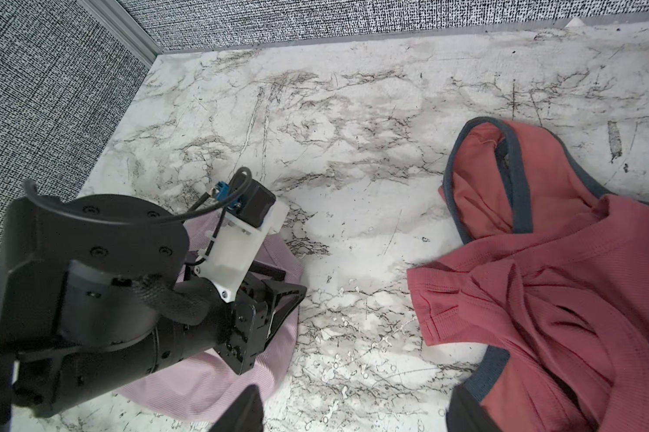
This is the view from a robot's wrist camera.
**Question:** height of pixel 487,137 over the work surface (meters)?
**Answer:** about 0.017 metres

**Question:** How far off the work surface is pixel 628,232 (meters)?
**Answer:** about 0.067 metres

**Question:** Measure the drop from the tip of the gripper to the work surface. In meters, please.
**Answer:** about 0.203 metres

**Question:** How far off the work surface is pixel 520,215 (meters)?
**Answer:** about 0.019 metres

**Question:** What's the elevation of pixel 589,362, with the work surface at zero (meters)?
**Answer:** about 0.053 metres

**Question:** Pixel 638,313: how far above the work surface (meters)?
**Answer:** about 0.063 metres

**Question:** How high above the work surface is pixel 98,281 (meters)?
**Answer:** about 0.216 metres

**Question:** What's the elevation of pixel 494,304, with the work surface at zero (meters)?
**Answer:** about 0.055 metres

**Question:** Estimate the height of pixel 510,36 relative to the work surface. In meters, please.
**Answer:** about 0.000 metres

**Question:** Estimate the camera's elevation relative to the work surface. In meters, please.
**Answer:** about 0.304 metres

